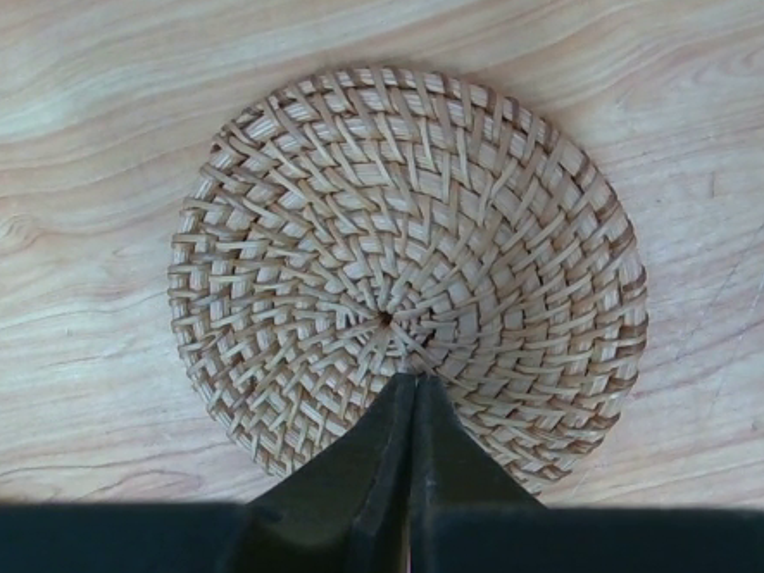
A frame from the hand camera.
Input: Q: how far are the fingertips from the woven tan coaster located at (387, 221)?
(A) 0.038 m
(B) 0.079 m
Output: (A)
